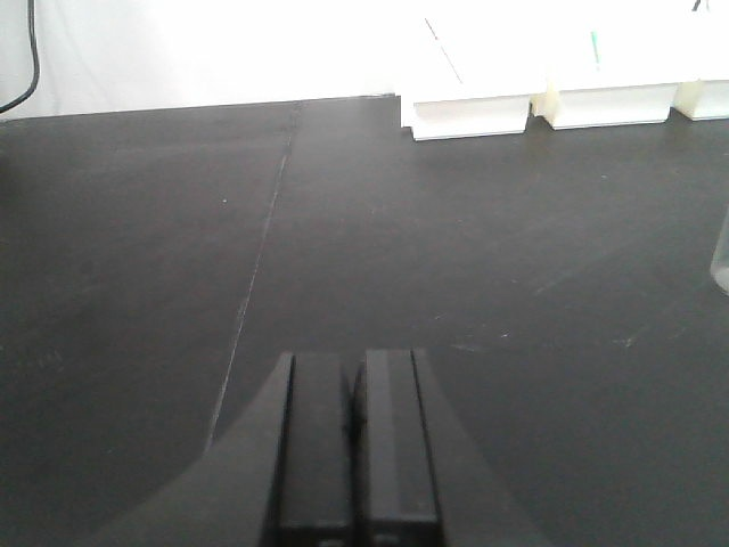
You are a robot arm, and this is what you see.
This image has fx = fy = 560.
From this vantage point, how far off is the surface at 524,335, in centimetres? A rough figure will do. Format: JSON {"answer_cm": 35}
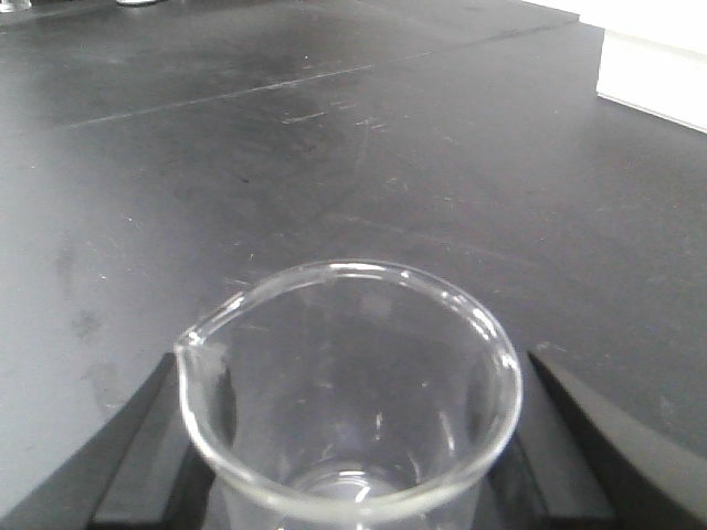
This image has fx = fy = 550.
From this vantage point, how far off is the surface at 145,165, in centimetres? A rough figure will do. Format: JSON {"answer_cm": 32}
